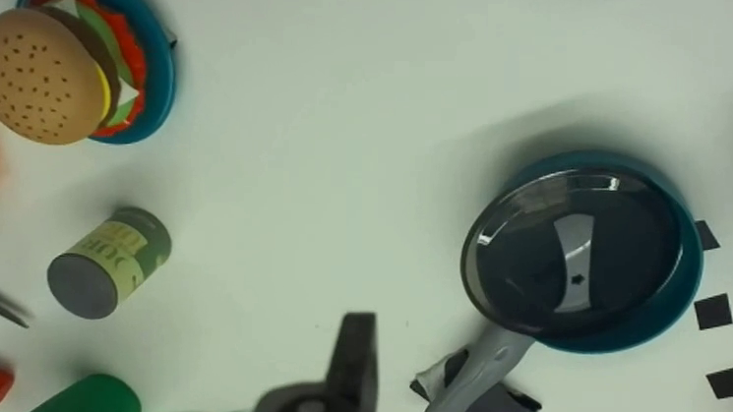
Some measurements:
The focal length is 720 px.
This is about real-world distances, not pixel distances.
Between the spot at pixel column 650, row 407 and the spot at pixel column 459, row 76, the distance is 9 inches.
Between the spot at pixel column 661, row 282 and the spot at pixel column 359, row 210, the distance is 7 inches.
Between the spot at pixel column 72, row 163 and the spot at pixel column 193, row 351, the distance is 6 inches.
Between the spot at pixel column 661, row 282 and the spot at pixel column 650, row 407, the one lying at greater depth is the spot at pixel column 650, row 407.
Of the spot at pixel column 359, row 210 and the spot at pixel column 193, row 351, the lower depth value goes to the spot at pixel column 359, row 210.
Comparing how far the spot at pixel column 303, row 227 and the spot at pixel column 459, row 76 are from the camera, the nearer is the spot at pixel column 459, row 76.
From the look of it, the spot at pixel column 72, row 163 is 18 inches from the camera.
